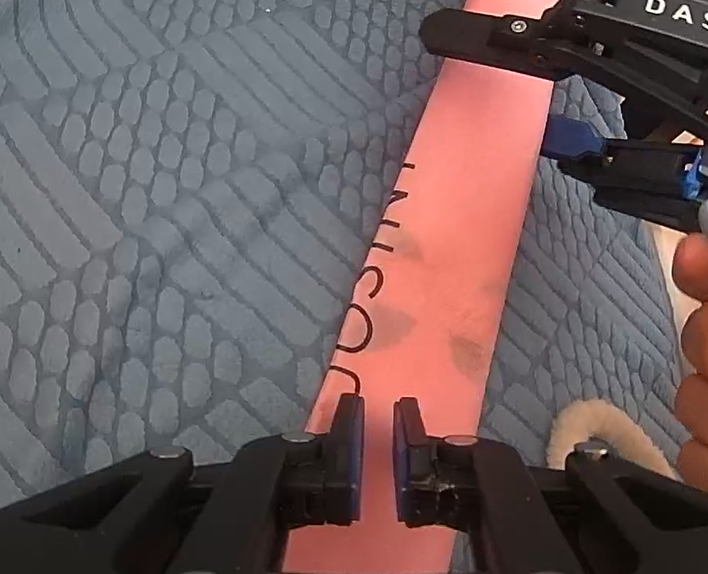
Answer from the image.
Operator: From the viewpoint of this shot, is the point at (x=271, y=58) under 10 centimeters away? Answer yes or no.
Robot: No
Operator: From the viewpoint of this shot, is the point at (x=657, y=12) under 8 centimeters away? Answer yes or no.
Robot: No
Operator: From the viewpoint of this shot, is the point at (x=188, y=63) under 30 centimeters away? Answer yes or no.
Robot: Yes
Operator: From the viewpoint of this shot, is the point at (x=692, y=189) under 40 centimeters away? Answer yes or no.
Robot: Yes
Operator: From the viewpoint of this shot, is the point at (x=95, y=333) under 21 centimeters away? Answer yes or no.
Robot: Yes
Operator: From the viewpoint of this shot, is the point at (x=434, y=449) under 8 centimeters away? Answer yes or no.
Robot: No
